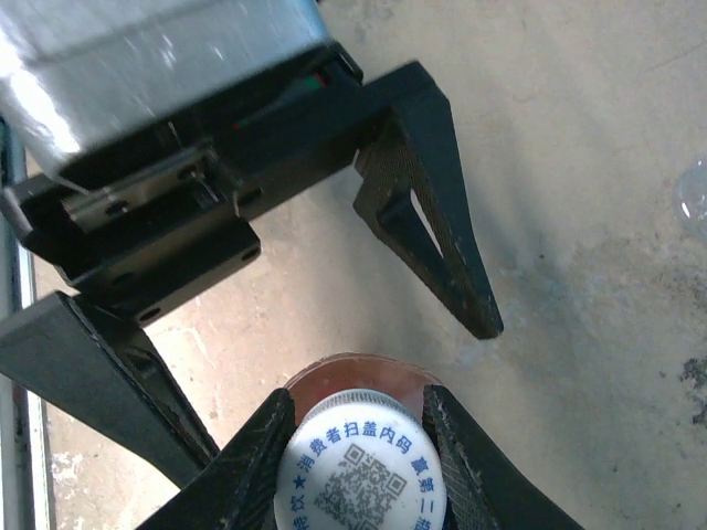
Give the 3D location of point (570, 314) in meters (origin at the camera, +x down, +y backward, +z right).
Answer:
(0.033, -0.274, 0.138)

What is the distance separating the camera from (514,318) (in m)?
0.273

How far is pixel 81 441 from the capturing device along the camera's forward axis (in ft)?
0.831

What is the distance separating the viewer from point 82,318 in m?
0.095

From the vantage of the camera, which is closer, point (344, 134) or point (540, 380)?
point (344, 134)

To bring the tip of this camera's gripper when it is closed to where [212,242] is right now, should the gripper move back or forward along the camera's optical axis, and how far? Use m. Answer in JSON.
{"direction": "forward", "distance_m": 0.036}

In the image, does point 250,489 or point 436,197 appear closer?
point 250,489

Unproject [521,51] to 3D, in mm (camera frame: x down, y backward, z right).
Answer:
(-167, -339, 133)

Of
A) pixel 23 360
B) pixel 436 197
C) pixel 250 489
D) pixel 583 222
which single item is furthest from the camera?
pixel 583 222

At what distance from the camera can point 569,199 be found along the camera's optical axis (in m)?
0.299

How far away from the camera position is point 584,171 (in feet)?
1.001

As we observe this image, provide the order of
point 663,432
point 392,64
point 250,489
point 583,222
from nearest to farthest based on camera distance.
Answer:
point 250,489, point 663,432, point 583,222, point 392,64

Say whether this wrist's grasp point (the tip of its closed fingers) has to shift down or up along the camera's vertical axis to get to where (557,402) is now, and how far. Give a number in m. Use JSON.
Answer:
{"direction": "down", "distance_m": 0.051}

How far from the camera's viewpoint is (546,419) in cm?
25.4

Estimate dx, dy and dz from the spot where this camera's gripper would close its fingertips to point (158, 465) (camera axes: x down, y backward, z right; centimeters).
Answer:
(1.4, -0.4, -4.7)

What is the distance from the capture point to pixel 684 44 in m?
0.339

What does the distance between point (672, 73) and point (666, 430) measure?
0.264 m

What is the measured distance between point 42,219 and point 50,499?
22.8 centimetres

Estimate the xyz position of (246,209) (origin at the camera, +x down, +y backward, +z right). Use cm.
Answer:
(-1.5, -12.0, -3.0)

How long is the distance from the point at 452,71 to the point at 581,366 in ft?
0.761

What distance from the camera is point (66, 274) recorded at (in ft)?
0.350

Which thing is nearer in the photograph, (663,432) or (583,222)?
(663,432)

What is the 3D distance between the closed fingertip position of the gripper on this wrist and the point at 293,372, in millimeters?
176

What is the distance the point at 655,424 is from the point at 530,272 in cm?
11.3

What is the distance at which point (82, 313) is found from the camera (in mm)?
95

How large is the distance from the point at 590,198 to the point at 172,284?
282 millimetres
